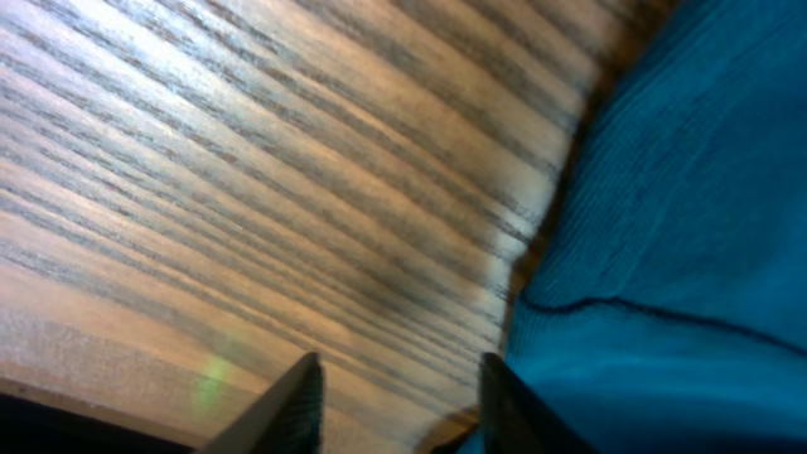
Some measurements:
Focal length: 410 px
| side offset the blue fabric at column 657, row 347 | right by 7 cm |
